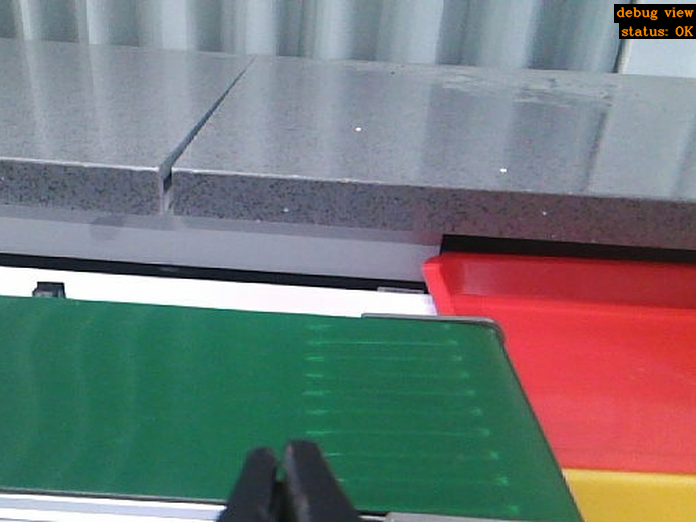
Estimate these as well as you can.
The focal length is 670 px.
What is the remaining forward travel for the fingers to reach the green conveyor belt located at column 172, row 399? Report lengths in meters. Still 0.175 meters.
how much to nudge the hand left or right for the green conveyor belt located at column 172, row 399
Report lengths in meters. 0.051 meters left to line up with the green conveyor belt located at column 172, row 399.
